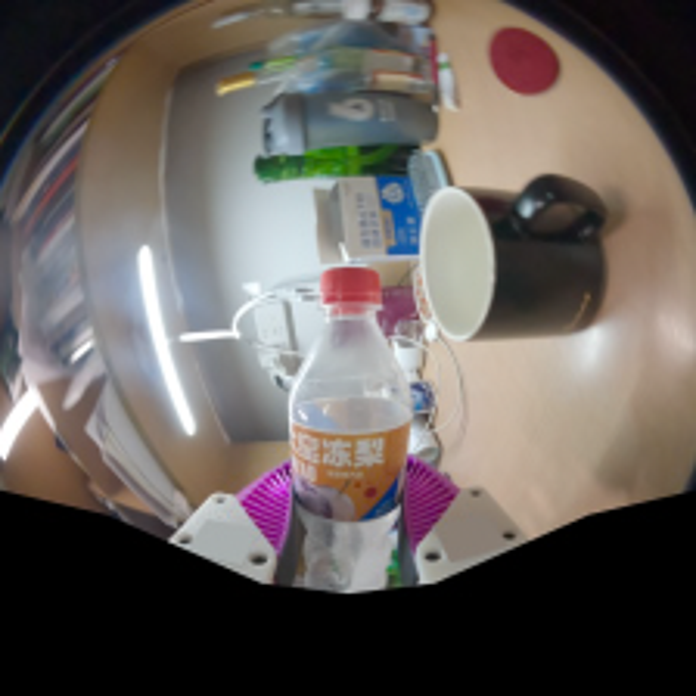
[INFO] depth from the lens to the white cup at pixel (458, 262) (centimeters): 16.2
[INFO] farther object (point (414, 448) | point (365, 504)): point (414, 448)
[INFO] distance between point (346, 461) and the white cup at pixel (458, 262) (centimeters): 14.0
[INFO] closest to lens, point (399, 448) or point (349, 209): point (399, 448)
